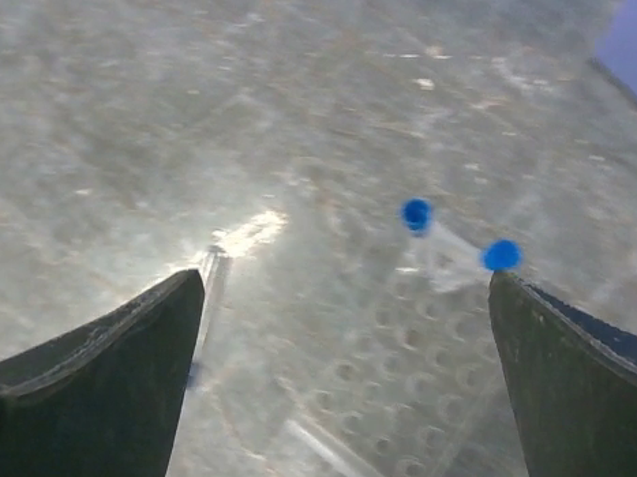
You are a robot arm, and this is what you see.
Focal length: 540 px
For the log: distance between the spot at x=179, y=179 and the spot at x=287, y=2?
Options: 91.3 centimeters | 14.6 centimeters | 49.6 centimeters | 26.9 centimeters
14.6 centimeters
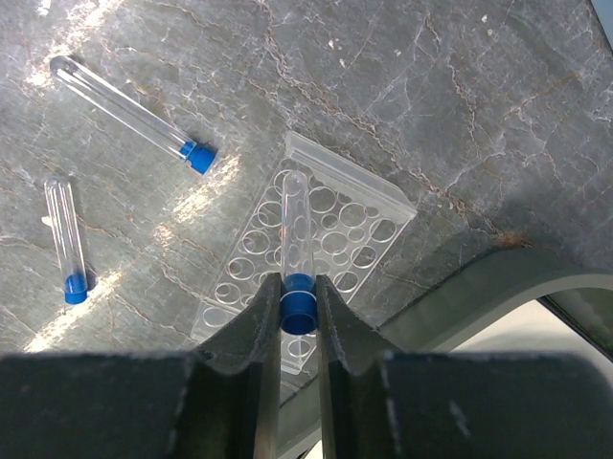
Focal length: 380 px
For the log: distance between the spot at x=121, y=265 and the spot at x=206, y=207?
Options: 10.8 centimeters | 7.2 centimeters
7.2 centimeters
